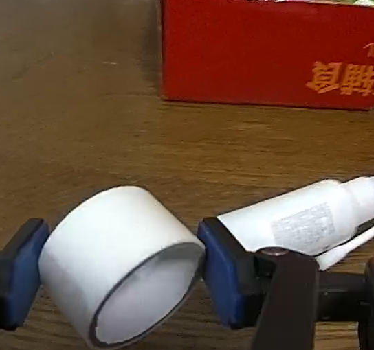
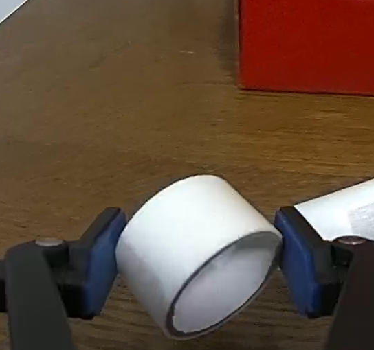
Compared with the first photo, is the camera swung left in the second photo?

Yes

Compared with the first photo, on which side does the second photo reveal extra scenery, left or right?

Left

